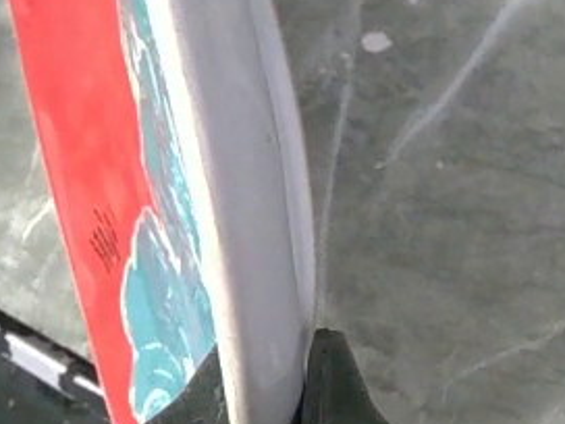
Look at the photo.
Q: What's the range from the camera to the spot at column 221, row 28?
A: 9.0 centimeters
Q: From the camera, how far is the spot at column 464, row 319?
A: 23.9 centimeters
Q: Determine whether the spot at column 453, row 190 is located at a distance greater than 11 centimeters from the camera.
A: yes
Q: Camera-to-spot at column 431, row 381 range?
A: 24.7 centimeters
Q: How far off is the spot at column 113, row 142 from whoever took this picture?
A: 22.9 centimeters
